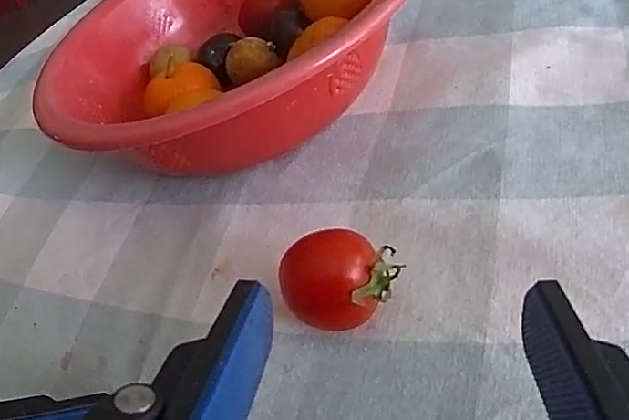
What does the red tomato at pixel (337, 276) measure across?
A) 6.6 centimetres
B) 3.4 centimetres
B)

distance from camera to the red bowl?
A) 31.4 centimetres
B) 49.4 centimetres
A)

